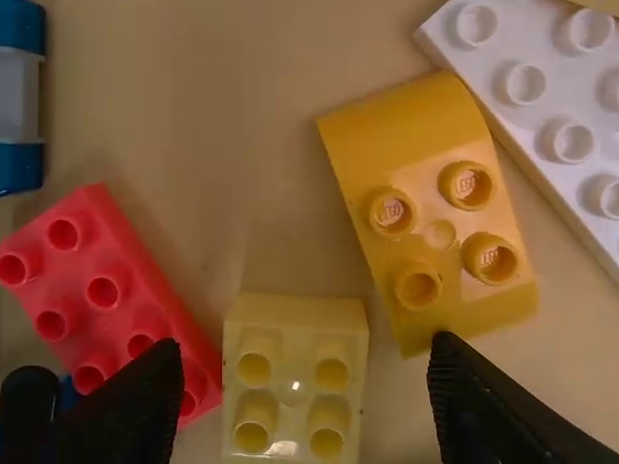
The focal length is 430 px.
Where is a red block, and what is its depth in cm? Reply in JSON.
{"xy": [107, 287], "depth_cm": 10.6}
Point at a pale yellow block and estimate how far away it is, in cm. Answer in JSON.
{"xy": [294, 376], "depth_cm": 9.6}
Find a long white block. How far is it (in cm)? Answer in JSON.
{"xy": [560, 111], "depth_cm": 9.6}
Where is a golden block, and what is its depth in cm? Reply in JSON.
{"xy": [428, 210], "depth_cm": 9.2}
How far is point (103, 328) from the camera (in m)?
0.107
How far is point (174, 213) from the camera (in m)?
0.114
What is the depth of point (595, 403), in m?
0.115
